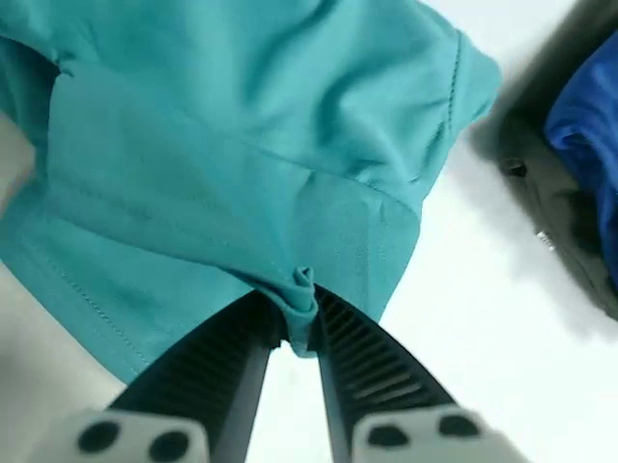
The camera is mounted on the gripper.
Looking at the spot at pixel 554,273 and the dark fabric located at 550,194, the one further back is the spot at pixel 554,273.
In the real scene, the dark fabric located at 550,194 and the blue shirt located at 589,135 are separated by 38 millimeters, point to point.
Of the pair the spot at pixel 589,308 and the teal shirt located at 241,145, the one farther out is the spot at pixel 589,308.
